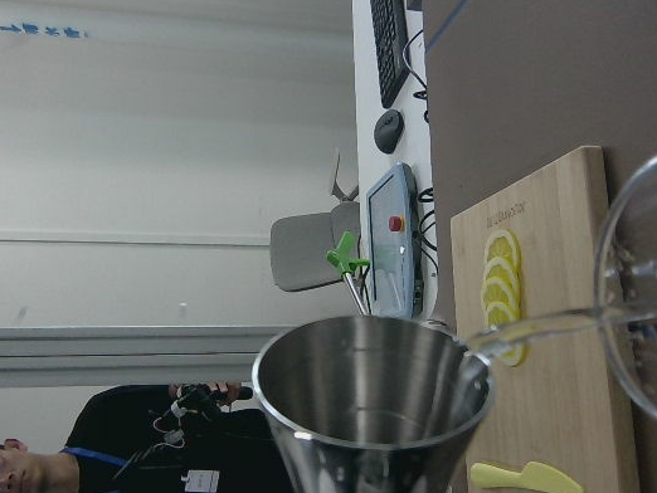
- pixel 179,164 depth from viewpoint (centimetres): 263.8
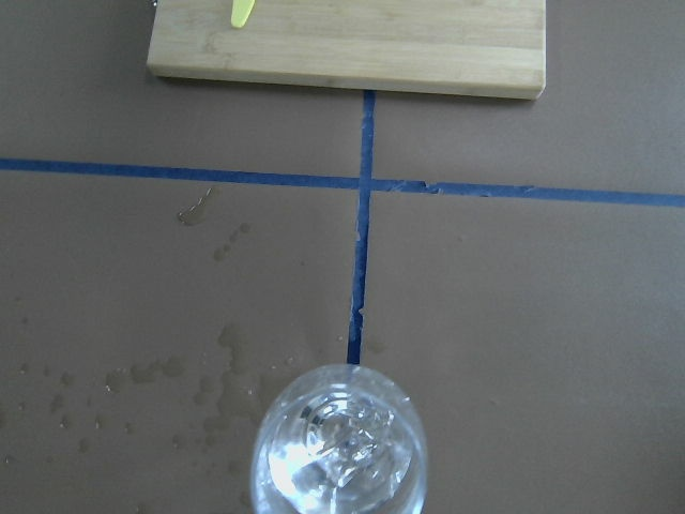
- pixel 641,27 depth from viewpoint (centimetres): 42.8
